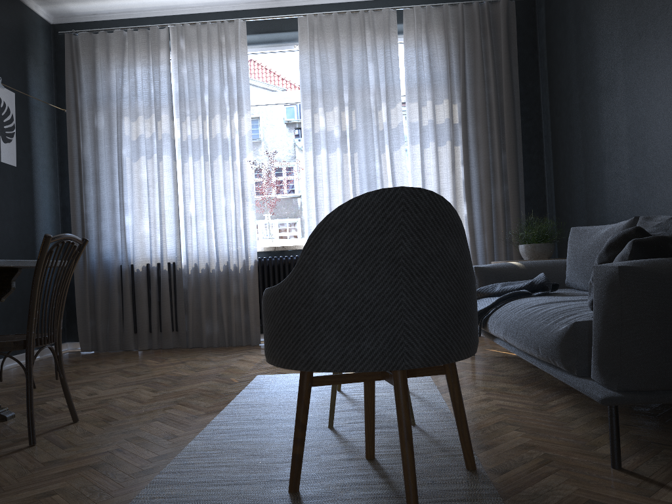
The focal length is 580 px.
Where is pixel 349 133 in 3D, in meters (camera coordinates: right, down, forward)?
(0.11, -1.07, 4.87)

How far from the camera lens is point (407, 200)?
1.42 meters

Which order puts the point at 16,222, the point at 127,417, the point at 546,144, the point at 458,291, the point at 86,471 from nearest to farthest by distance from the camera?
the point at 458,291 → the point at 86,471 → the point at 127,417 → the point at 16,222 → the point at 546,144

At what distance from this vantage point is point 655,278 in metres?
1.60

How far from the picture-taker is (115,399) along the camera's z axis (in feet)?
9.82

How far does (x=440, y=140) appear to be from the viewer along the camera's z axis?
4836mm

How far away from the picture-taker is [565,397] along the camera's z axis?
256 centimetres

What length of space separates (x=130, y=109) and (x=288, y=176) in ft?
4.82

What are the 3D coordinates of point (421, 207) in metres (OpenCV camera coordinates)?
(0.21, -0.13, 1.43)

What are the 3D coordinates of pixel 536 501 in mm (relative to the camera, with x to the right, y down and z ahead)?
(510, 612, 1480)

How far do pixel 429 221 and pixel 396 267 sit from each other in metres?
0.14

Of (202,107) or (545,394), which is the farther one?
(202,107)

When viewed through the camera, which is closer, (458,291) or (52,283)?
(458,291)

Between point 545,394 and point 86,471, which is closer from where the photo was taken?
point 86,471

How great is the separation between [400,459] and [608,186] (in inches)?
106

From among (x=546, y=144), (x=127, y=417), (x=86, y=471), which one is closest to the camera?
(x=86, y=471)

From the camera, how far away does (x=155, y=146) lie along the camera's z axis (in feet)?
16.6

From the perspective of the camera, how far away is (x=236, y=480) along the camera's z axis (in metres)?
1.73

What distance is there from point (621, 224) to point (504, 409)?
3.78 feet

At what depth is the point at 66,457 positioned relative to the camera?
205cm

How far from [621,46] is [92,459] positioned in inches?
138

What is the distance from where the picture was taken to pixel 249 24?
16.9 feet

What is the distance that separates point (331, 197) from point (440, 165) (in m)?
0.95
